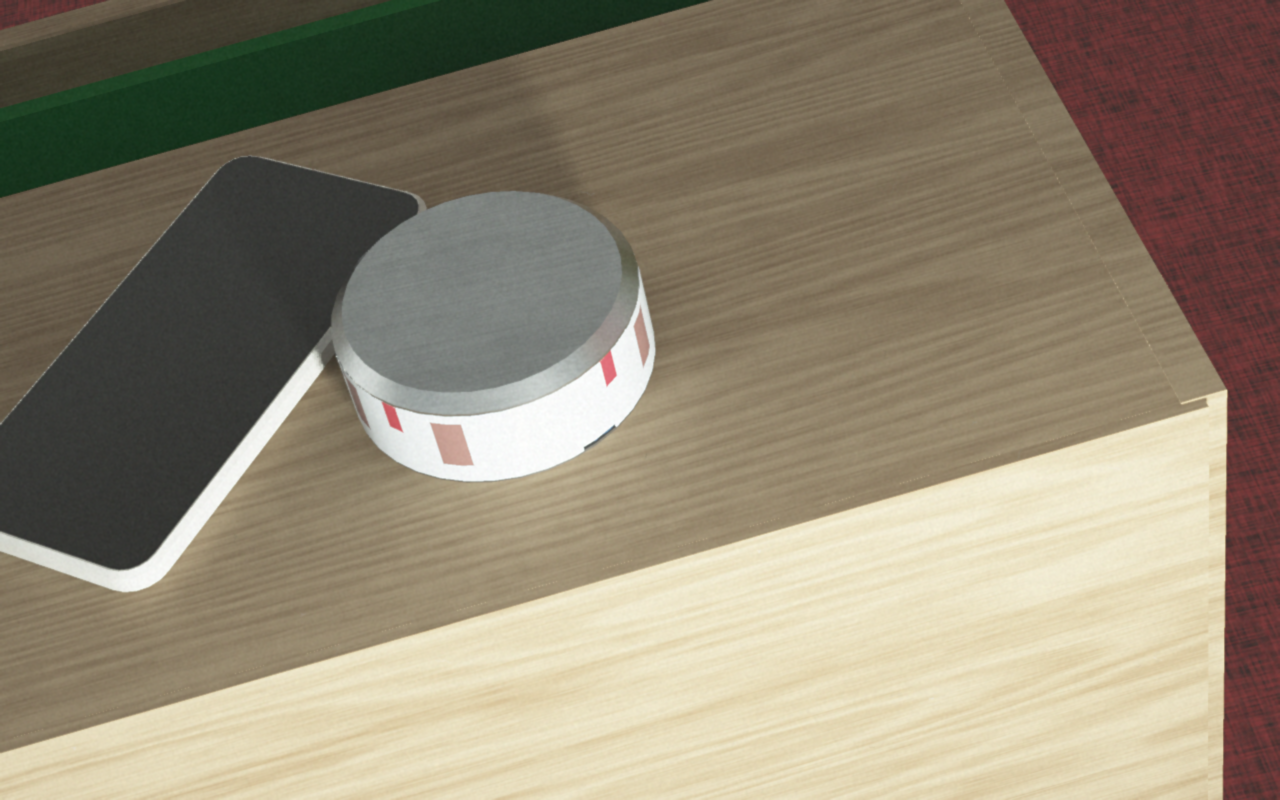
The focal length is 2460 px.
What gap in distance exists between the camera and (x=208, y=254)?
28.84 inches

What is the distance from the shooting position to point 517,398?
637mm

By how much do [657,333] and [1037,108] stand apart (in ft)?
0.448

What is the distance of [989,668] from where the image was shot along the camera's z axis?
69.5 cm

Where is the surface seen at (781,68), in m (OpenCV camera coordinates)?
(0.044, -0.102, 0.761)

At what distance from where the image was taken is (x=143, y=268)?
2.405 ft

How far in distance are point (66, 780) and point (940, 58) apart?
1.096 feet

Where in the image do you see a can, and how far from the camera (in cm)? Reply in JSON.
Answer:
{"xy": [494, 336], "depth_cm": 65.0}

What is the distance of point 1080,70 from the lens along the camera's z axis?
3.026 meters

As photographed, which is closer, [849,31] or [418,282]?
[418,282]

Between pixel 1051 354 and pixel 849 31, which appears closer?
pixel 1051 354

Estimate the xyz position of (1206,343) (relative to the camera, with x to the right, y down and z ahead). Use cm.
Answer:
(61.7, -6.2, 268.3)

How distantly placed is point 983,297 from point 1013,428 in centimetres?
5.0

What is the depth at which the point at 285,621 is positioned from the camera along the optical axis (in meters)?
0.640

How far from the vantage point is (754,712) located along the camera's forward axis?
68.5cm

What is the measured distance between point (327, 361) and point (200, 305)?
0.045m

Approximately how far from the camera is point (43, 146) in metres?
0.884
